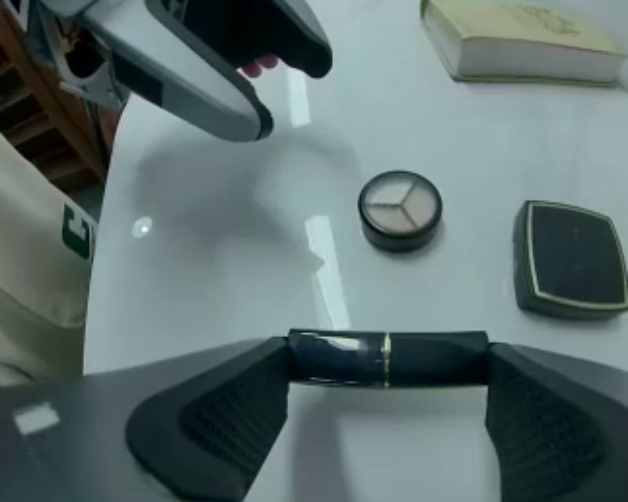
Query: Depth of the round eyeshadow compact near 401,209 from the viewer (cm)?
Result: roughly 15.9 cm
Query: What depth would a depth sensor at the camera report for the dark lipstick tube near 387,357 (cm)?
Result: roughly 10.0 cm
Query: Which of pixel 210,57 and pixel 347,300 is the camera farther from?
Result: pixel 347,300
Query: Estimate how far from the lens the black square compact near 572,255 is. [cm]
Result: roughly 12.2 cm
